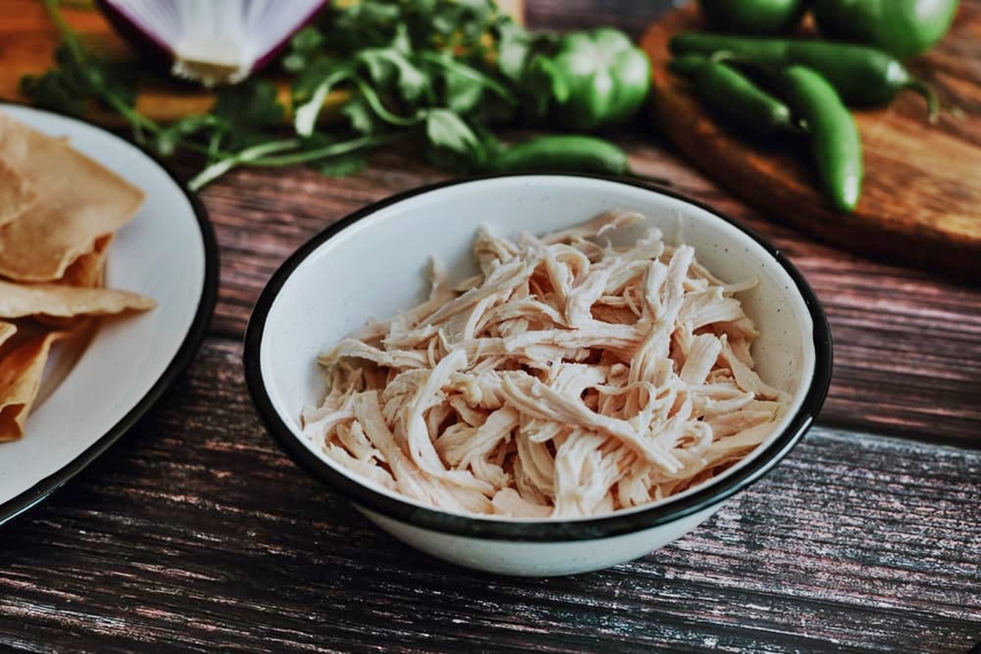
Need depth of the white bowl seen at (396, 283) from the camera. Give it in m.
~0.483 m
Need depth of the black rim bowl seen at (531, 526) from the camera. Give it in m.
~0.382 m
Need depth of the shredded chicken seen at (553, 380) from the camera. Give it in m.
~0.429 m
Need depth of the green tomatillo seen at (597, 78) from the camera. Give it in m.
~0.602 m
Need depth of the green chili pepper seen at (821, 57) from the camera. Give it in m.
~0.608 m
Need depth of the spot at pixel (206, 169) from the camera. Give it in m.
~0.603 m
